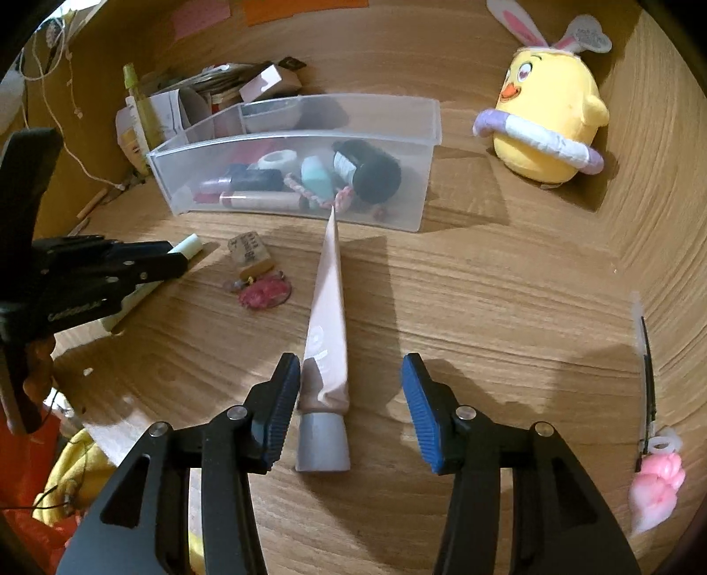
How far from point (x=215, y=247) is point (x=526, y=286) in cm? Tell me briefly.
=> It comes to 23.4 cm.
Need the closer of point (x=294, y=299) and point (x=215, y=247) to the camera. Tell me briefly.
=> Point (x=294, y=299).
What's the distance between point (x=240, y=208) and point (x=440, y=320) in cm? Tell me briefly.
=> Looks like 19.2 cm.
Which is closer: point (x=177, y=176), point (x=252, y=269)? Tell me briefly.
=> Looks like point (x=252, y=269).
Give me the range from the camera to point (x=240, y=208). Measure in cm. Tell me briefly.
=> About 22.5 cm.
Along the viewing direction, how far away is point (x=440, y=320) in cm? Tell me briefly.
=> 14.5 cm, roughly.
